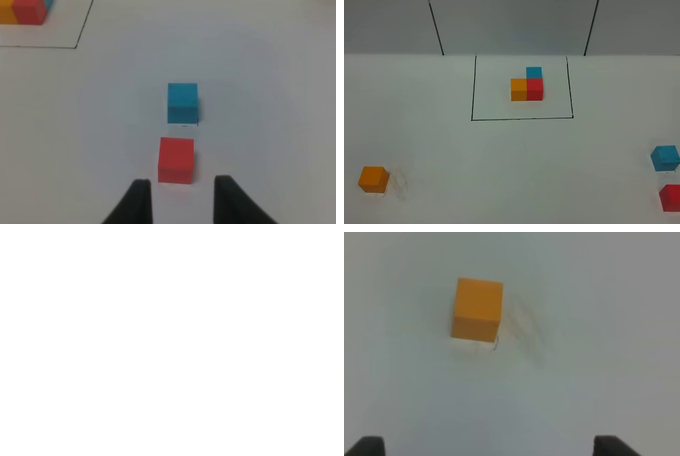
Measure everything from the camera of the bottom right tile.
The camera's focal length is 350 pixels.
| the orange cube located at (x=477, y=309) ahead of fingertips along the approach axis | 222 mm |
